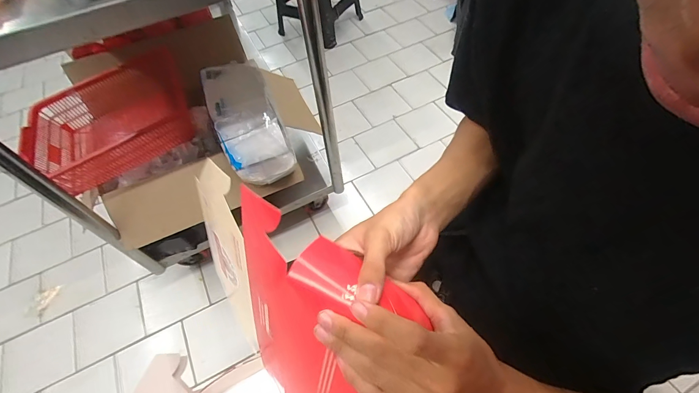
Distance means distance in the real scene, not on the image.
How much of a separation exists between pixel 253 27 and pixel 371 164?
1050 millimetres

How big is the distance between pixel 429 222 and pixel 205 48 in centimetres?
100.4

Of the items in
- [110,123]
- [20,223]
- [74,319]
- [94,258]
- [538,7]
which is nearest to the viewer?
[538,7]

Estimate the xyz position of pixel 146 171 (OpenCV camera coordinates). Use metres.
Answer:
(-0.520, -0.065, 0.880)

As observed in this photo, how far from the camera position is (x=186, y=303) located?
106.9 cm

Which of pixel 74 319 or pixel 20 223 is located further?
pixel 20 223

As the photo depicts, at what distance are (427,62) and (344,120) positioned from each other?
0.544 m

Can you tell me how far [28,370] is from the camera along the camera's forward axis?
1021 mm

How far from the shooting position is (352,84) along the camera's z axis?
1.583 metres

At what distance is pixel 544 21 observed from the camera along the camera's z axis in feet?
0.843

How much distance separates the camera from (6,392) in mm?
1011

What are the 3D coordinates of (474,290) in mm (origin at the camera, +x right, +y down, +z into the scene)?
(164, 124, 453)

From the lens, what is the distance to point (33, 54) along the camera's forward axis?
482 millimetres

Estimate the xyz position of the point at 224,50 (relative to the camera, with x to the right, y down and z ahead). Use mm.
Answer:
(-401, -469, 1104)

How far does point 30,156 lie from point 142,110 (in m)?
0.276

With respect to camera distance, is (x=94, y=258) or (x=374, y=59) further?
(x=374, y=59)

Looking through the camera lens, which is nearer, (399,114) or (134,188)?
(134,188)

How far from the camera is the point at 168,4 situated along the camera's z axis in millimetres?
500

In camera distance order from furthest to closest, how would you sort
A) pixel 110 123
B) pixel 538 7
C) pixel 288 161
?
1. pixel 110 123
2. pixel 288 161
3. pixel 538 7

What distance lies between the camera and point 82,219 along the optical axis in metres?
0.769

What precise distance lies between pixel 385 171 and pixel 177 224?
29.39 inches

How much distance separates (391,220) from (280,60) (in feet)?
5.247

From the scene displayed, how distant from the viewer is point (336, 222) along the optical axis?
1.227 m
